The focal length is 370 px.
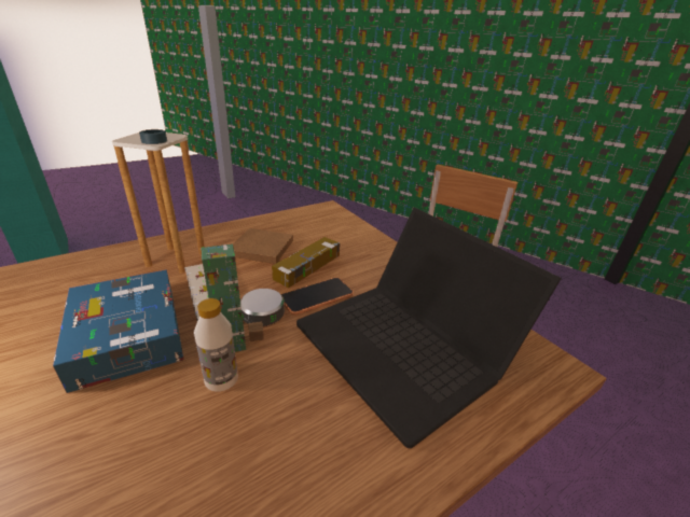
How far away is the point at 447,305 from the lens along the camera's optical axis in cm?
69.8

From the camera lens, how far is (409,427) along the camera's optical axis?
53.2cm

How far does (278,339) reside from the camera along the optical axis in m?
0.687

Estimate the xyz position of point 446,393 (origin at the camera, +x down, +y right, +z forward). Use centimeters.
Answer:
(21.1, 15.9, 58.5)

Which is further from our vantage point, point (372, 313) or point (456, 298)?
point (372, 313)

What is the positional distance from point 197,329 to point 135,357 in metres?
0.143

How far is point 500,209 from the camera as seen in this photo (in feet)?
6.252

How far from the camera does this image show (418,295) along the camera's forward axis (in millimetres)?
746

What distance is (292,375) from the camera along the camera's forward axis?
2.026 ft

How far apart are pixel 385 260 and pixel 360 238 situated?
12.7cm

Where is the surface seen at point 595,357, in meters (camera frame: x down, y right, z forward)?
(0.531, 1.350, 2.017)

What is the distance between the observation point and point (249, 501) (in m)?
0.449

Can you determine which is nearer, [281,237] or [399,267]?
[399,267]

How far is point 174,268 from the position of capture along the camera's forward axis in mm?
872

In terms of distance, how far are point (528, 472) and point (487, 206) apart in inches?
47.37

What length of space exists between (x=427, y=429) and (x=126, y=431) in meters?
0.420

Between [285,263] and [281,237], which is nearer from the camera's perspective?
[285,263]
